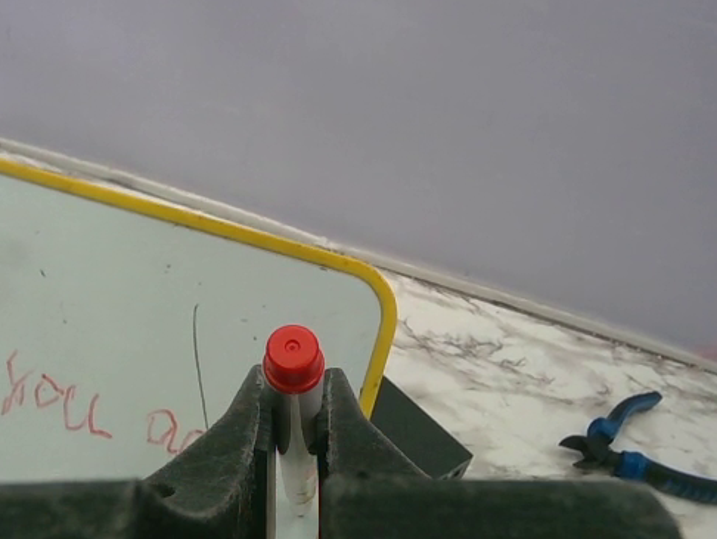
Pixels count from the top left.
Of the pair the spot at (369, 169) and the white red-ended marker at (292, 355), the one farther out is the spot at (369, 169).
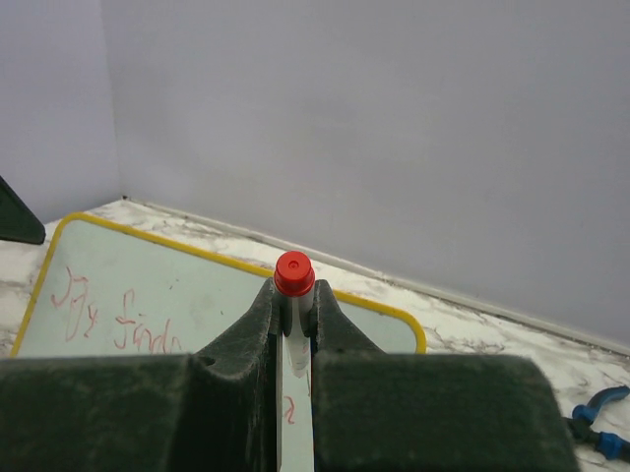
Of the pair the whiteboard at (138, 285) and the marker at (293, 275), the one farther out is the whiteboard.
